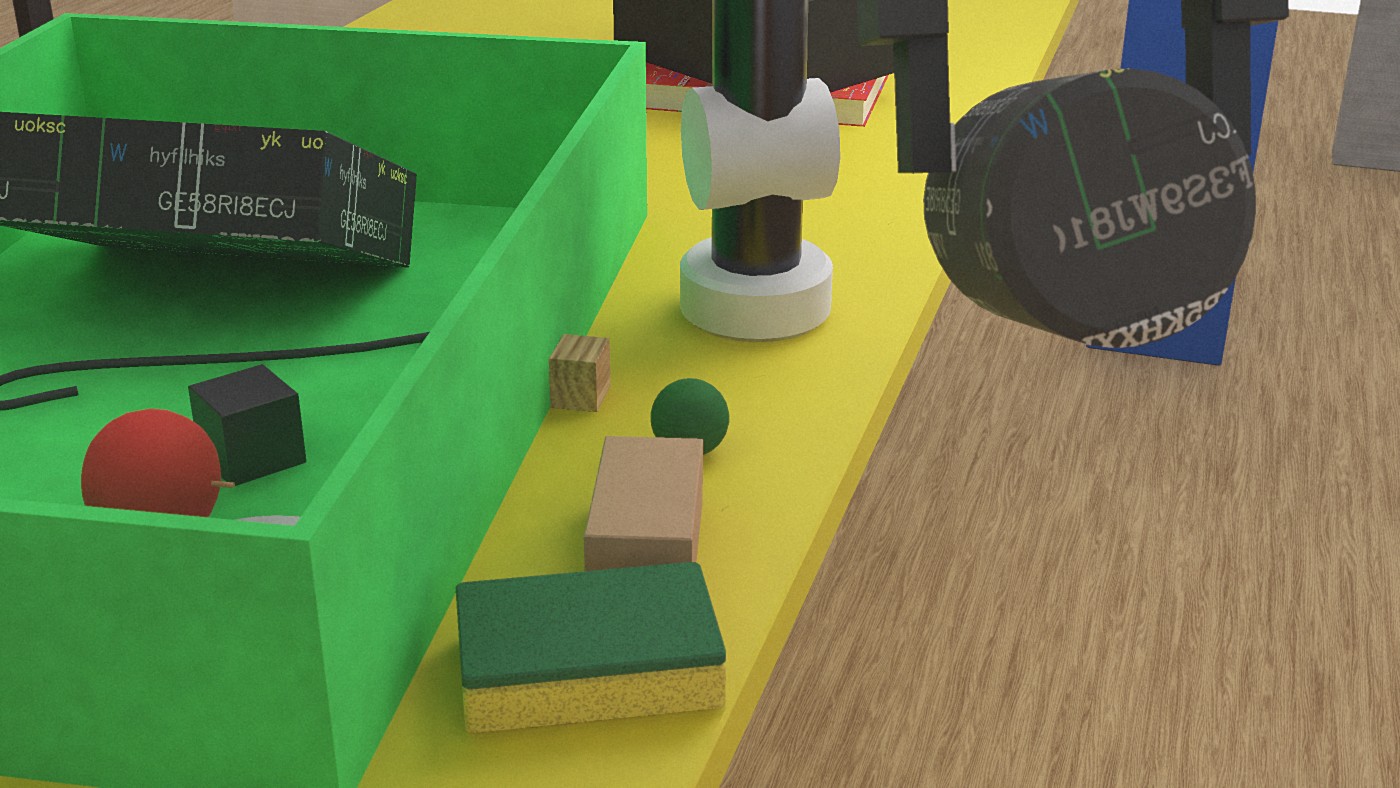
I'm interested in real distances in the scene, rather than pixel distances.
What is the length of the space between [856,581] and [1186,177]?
1.805 meters

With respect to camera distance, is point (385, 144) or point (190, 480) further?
point (385, 144)

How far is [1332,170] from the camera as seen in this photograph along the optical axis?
3.748 metres

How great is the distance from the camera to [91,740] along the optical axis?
624mm

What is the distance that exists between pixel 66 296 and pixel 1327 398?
2270mm

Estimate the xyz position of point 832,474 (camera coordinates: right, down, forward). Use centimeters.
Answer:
(6.6, 4.0, 84.1)

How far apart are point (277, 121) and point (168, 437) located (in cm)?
45.6

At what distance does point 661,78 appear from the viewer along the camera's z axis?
1346 millimetres

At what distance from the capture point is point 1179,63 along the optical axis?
268.5 centimetres

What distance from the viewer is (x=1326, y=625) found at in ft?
7.298

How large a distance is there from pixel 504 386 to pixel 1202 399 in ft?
7.168

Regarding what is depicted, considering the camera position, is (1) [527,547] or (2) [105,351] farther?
(2) [105,351]

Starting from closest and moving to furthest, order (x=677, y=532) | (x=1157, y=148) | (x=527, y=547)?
(x=1157, y=148) < (x=677, y=532) < (x=527, y=547)

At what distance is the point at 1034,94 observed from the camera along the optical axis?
21.71 inches

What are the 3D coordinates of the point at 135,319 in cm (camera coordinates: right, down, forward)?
(-33.1, -4.4, 99.0)

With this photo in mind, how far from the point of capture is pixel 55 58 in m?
1.122

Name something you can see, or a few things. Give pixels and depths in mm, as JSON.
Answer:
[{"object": "box", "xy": [645, 503], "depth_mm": 748}, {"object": "sponge", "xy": [588, 647], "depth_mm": 666}]

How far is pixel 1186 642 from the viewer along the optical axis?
219.0 cm
